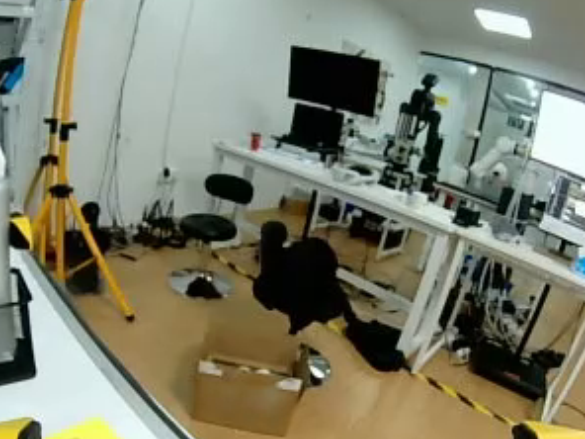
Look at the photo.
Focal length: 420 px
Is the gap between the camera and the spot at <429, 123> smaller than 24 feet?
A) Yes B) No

A)

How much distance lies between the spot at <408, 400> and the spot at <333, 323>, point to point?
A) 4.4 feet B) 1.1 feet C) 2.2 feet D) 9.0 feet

C)

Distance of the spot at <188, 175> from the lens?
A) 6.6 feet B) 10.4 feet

B)

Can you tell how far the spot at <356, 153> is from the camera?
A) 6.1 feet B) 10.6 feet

B)

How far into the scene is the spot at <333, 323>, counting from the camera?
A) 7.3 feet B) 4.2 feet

A)

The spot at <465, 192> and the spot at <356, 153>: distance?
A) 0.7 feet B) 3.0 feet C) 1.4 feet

B)

